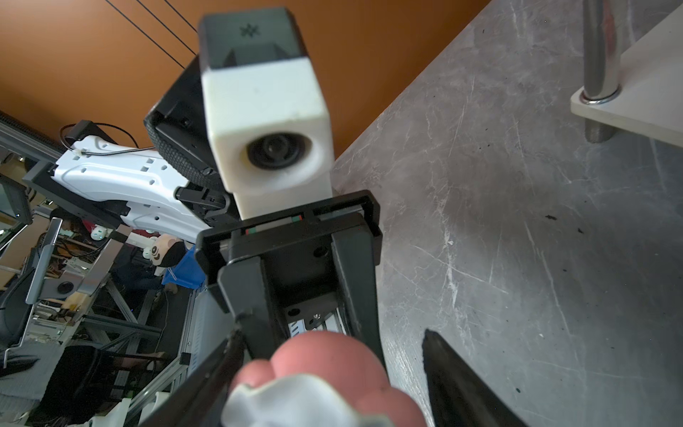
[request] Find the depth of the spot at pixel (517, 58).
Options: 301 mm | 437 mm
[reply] 437 mm
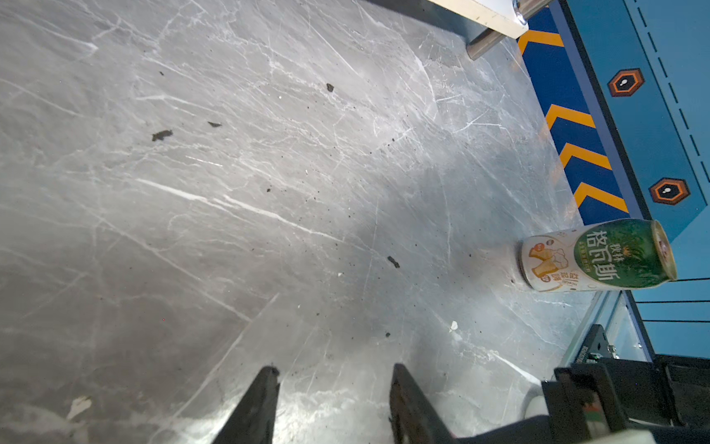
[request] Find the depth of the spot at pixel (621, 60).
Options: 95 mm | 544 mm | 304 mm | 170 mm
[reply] 544 mm
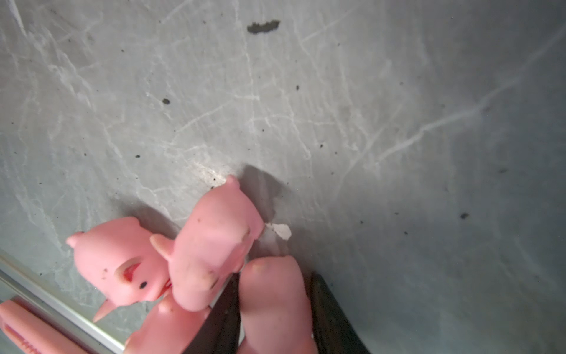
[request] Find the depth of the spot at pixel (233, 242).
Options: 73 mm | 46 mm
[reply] 73 mm
